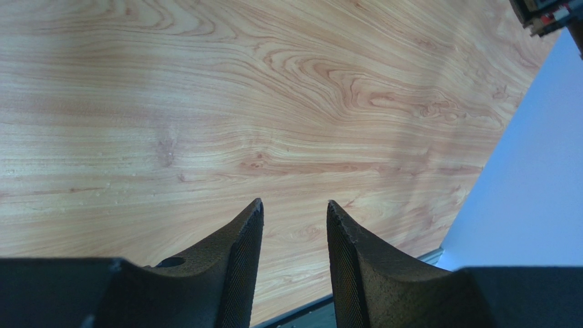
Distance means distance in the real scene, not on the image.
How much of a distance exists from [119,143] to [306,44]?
17.7 cm

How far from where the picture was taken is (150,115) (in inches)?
8.60

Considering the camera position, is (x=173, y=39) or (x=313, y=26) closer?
(x=173, y=39)

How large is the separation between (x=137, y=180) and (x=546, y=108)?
0.841 m

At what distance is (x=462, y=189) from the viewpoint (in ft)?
2.418

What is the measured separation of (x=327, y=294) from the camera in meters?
0.548

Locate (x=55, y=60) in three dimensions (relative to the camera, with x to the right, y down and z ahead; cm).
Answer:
(-14.2, -6.3, 17.3)

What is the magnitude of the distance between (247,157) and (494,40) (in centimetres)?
46.1

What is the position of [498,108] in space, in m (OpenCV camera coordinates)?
(0.434, -0.125, 0.627)

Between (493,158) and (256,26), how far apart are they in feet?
2.472

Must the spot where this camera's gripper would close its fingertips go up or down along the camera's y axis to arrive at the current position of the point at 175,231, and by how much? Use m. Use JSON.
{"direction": "down", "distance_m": 0.042}

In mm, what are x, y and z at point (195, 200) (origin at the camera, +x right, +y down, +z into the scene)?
(-94, 31, 277)

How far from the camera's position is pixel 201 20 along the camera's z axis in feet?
0.687

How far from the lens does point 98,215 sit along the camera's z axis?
0.752 ft

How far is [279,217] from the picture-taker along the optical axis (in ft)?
1.186

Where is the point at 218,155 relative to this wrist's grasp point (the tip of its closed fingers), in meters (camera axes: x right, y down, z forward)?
(-0.070, -0.029, 0.121)

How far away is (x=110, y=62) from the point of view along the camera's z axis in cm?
18.9

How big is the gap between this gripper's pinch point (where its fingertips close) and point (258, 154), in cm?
15.4

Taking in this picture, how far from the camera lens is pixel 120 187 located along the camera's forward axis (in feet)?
0.755

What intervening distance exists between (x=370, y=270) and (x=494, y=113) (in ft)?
2.320

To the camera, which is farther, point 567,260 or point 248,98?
point 567,260

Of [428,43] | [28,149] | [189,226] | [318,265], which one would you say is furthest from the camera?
[318,265]

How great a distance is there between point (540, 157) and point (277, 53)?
74.0 centimetres

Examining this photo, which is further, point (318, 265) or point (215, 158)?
point (318, 265)

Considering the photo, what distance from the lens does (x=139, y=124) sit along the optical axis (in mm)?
217

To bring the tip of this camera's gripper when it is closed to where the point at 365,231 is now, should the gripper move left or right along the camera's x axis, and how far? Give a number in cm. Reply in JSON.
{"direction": "right", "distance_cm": 2.5}

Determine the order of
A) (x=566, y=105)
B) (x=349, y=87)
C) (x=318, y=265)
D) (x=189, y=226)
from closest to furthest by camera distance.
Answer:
(x=189, y=226) < (x=349, y=87) < (x=318, y=265) < (x=566, y=105)
